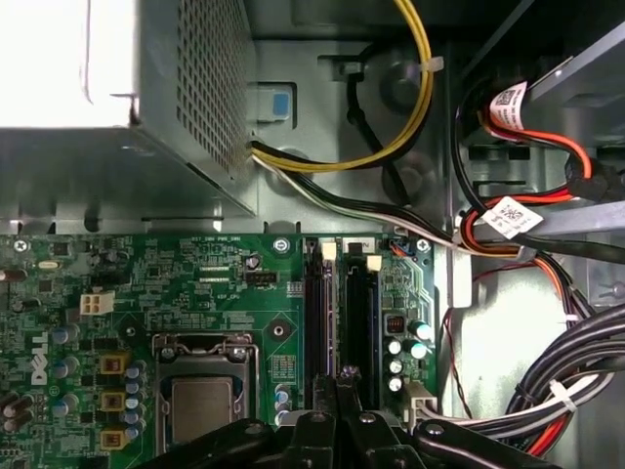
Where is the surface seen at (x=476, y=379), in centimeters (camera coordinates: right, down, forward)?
(9.1, 7.7, 21.2)

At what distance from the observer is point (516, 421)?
148 mm

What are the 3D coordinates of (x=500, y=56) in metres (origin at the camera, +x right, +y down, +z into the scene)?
(0.082, -0.079, 0.166)

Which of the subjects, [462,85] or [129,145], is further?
[462,85]

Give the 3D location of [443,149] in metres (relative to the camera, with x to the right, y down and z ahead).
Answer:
(0.073, -0.049, 0.212)

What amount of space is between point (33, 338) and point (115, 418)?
59 millimetres

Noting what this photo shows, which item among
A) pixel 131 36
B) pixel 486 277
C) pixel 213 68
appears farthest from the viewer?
pixel 486 277

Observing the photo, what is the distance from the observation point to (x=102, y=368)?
0.190m

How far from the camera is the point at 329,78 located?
0.214 metres

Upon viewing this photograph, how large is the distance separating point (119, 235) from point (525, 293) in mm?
222

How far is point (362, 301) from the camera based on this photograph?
7.42 inches

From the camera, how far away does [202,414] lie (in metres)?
0.189

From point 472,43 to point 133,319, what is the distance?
0.231m

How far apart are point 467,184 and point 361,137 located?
0.275 feet

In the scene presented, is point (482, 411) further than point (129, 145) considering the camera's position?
Yes

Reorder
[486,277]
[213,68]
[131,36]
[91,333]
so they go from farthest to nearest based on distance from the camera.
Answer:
[486,277], [91,333], [213,68], [131,36]

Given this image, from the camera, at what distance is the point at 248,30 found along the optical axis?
0.602ft

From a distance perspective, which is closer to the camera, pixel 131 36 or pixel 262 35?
pixel 131 36

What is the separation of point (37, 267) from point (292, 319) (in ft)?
0.439

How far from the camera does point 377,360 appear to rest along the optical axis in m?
0.187

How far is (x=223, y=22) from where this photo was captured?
12.3 cm

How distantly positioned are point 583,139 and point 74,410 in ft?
0.955

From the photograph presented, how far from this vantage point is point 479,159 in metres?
0.208
